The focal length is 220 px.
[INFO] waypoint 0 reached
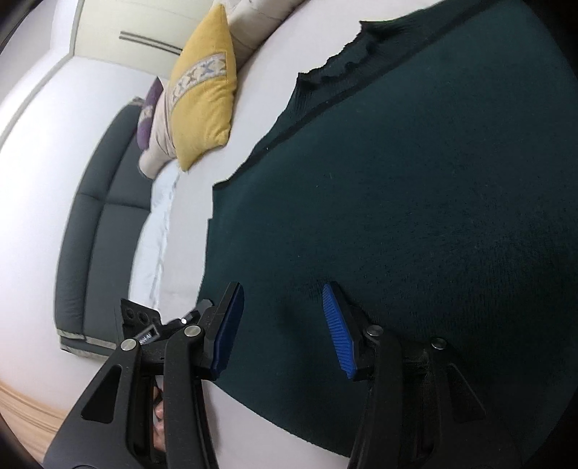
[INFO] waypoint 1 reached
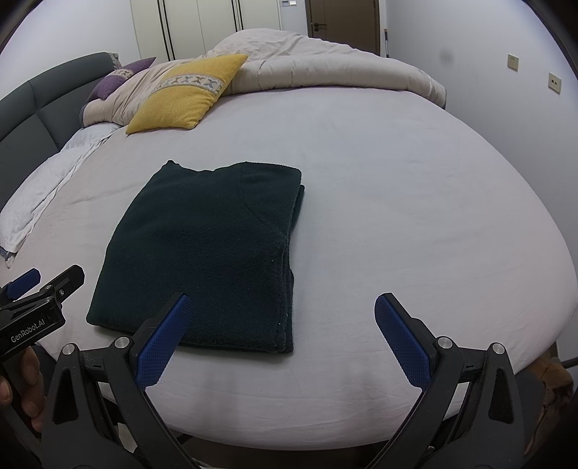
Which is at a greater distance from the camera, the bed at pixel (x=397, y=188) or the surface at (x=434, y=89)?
It would be the surface at (x=434, y=89).
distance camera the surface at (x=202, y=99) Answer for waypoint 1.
It's 582 millimetres away.
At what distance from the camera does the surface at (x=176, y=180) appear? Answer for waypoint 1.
That's 304 millimetres.
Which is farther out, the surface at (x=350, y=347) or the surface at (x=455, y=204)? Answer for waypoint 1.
the surface at (x=455, y=204)
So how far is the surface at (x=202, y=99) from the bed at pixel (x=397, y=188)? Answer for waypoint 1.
Best guess: 625 millimetres.
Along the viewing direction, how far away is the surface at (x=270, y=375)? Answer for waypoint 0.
It's 140 millimetres away.
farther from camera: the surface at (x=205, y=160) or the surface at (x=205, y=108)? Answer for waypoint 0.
The surface at (x=205, y=160) is farther.
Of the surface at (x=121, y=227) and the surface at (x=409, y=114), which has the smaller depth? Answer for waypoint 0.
It's the surface at (x=409, y=114).
